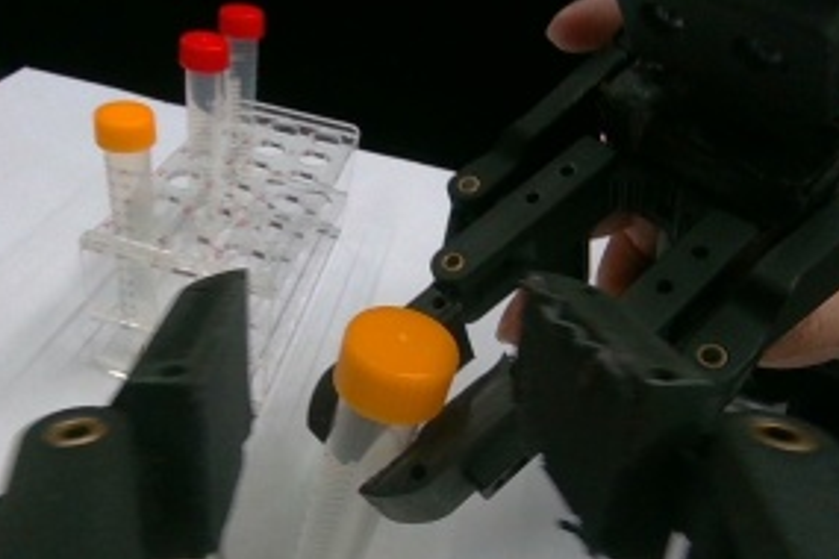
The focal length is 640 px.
Find the true width of the orange cap at pixel (398, 363).
Around 0.8 inches.
